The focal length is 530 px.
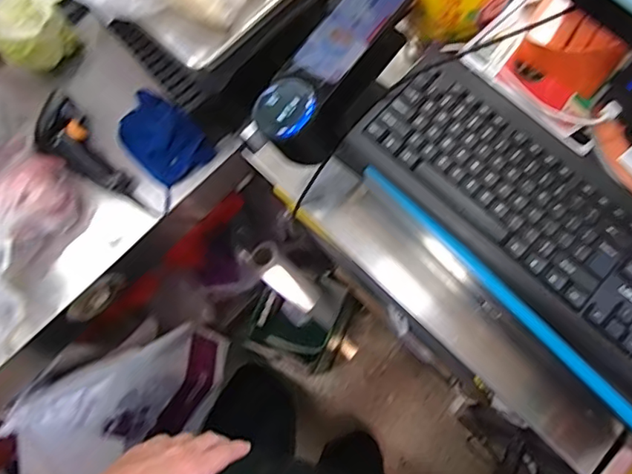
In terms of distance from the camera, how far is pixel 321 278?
4.228ft

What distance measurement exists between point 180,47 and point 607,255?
1.723 feet

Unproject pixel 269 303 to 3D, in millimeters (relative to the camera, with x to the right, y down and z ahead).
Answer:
(-97, 146, 1276)

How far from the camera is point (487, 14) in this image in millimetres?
577

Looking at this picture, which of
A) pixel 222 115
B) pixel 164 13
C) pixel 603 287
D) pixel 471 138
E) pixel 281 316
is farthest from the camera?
pixel 281 316

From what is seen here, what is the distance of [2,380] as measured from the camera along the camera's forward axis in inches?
29.91

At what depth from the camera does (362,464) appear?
1361 mm

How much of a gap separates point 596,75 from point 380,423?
111.1 cm

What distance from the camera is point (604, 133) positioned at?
539 mm

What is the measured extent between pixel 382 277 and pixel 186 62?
43.7cm

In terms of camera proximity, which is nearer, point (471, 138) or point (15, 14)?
point (471, 138)

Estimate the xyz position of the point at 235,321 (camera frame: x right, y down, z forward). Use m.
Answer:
(-0.196, 0.205, 1.429)

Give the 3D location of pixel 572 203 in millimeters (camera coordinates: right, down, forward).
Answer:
(263, -35, 512)

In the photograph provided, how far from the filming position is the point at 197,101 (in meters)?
0.668

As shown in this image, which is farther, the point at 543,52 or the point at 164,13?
the point at 164,13

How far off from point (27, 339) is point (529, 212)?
0.626 meters

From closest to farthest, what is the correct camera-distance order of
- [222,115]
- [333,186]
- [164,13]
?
1. [164,13]
2. [333,186]
3. [222,115]

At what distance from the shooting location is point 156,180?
769mm

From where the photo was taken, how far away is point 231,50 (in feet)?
2.001

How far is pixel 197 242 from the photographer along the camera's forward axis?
101.6 centimetres

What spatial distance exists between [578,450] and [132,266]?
25.91 inches

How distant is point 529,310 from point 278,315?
0.888 metres
